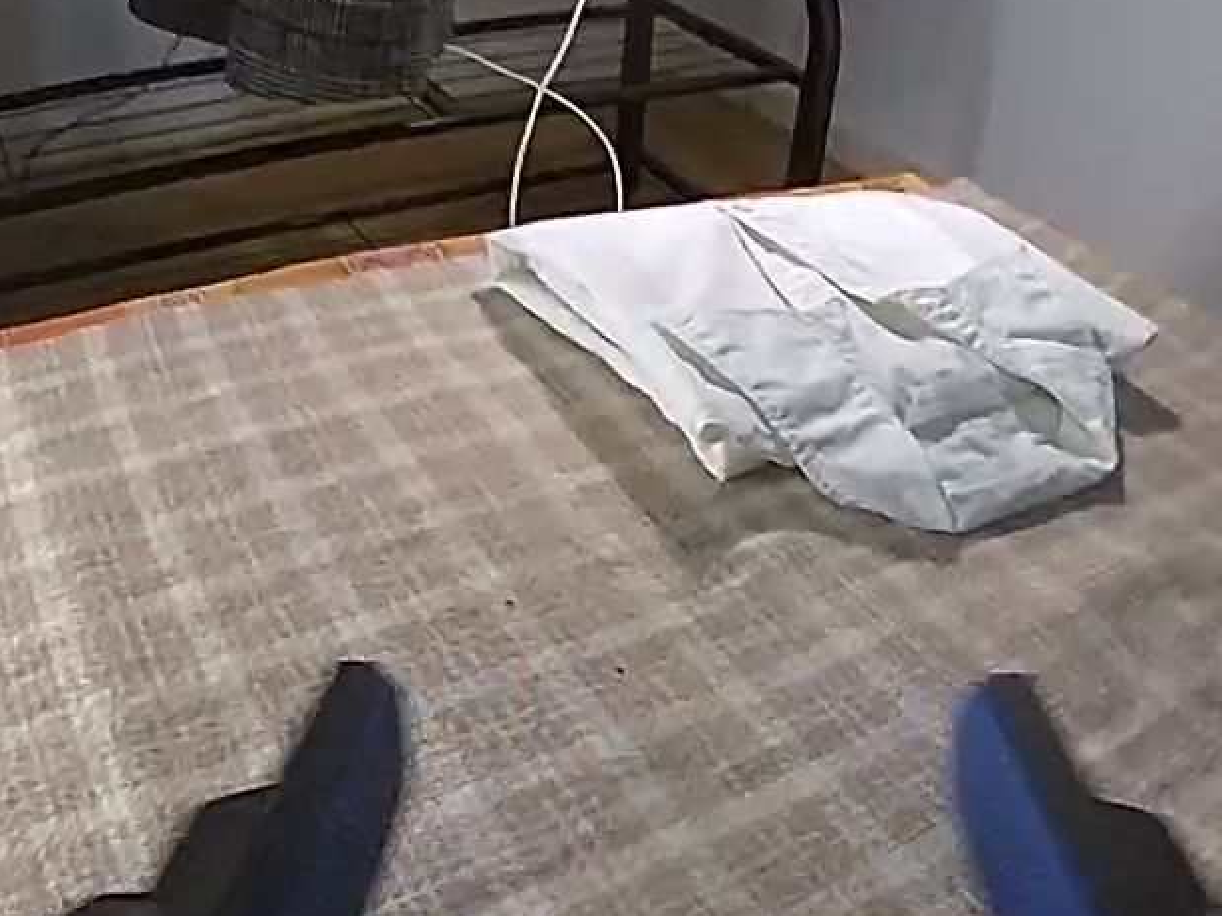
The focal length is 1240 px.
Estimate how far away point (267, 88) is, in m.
0.704
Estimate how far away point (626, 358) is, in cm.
45.7
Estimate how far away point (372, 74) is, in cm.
69.9
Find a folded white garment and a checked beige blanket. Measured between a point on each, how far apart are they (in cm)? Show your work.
Folded white garment: pixel (847, 362), depth ≈ 47.8 cm
Checked beige blanket: pixel (72, 640), depth ≈ 30.6 cm
Gap across the image ≈ 24.7 cm
Depth gap = 47.8 - 30.6 = 17.2 cm
Total distance = √(gap across the image² + depth gap²) = √(24.7² + 17.2²) = 30.1 cm
